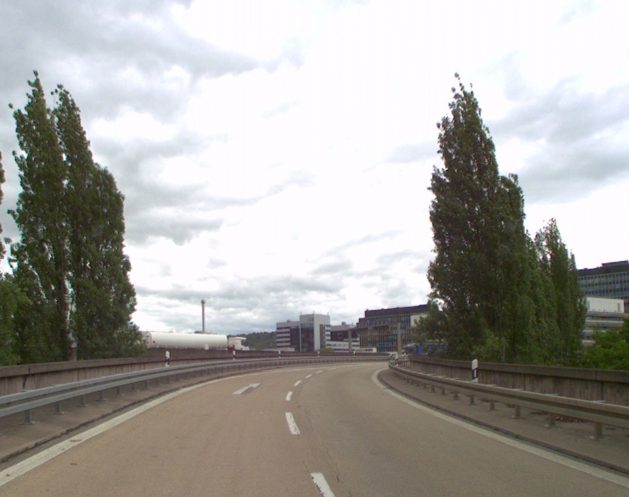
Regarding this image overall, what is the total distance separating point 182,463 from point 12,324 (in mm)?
25921

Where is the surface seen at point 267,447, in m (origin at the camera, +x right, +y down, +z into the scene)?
(-0.73, 2.99, 7.35)

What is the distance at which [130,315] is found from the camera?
99.0 feet

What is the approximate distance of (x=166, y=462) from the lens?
6.17 meters

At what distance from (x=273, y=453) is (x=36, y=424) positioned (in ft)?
15.5

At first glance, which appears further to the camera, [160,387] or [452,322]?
[452,322]

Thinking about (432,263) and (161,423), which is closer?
(161,423)

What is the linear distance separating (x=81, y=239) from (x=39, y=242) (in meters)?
2.78

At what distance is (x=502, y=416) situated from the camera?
11.0 metres

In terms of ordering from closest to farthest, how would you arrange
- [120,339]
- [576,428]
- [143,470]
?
1. [143,470]
2. [576,428]
3. [120,339]

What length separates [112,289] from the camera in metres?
32.0

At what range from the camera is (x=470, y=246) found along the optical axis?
27.2 meters

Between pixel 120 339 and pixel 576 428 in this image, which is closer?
pixel 576 428

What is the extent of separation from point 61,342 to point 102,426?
2299 cm

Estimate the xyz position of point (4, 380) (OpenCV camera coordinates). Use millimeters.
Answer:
(-6306, 2583, 9500)

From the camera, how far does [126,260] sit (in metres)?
32.4

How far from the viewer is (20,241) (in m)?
29.4

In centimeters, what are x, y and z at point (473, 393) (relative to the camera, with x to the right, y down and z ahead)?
(386, 353, 1246)

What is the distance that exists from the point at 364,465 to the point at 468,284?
69.3 feet

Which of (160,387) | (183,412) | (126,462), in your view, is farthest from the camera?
(160,387)

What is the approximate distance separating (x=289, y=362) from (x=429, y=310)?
732 inches

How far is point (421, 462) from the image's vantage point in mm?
6666

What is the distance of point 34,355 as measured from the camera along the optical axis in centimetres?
2573
